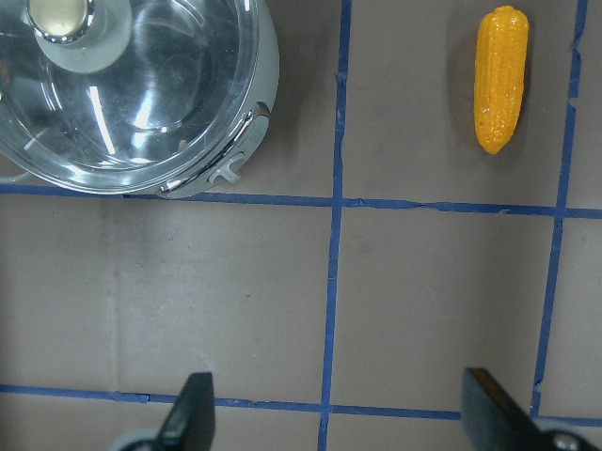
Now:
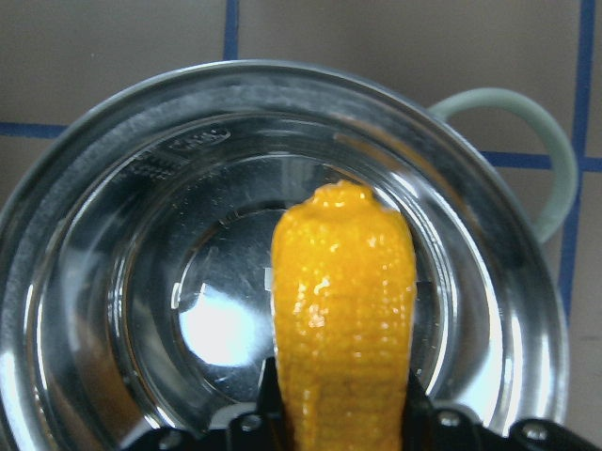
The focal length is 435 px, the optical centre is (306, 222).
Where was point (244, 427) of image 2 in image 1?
on the gripper
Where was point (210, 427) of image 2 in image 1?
on the gripper
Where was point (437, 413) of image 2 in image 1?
on the gripper
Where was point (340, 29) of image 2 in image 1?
out of view
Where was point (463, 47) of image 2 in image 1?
out of view
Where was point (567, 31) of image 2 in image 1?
out of view
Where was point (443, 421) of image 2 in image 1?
on the gripper
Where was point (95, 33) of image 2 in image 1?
out of view
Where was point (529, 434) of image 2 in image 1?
on the gripper
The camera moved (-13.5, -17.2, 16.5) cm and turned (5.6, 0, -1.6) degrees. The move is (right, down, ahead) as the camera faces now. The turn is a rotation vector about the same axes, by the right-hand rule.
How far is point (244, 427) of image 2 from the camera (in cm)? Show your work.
Same point in image 1: it moves with the camera, so can't triangulate
Depth ≈ 11.0 cm
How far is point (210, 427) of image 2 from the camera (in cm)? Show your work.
Same point in image 1: it moves with the camera, so can't triangulate
Depth ≈ 11.5 cm
